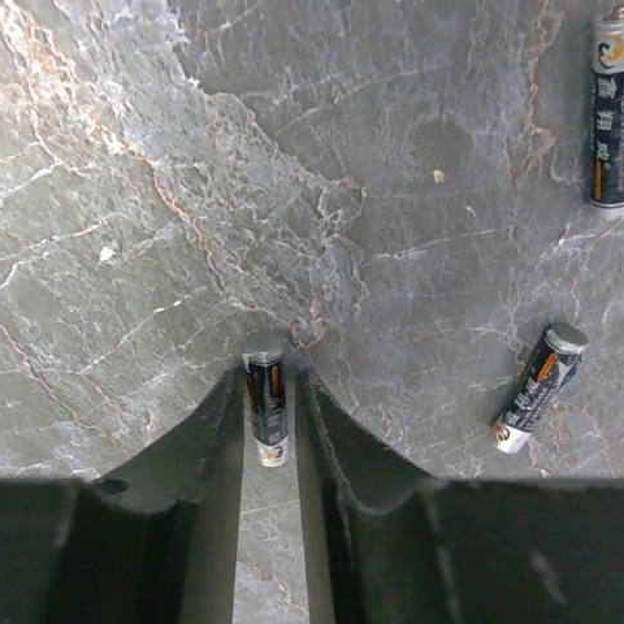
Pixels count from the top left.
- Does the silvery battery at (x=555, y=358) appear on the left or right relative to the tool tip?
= right
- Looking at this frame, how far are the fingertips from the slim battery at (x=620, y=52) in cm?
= 10.3
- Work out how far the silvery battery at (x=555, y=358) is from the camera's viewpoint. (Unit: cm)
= 14.7
